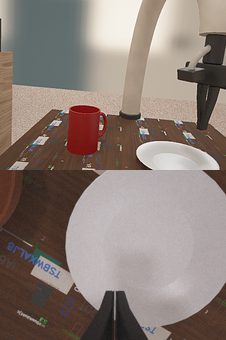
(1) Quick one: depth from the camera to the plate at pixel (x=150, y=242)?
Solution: 0.220 m
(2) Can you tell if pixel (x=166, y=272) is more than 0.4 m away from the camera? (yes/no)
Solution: no
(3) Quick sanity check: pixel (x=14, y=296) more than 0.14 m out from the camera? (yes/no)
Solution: yes
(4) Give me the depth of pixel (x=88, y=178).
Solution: 0.210 m
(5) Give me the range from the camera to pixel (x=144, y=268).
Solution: 0.227 m
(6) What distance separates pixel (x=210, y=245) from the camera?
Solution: 0.213 m
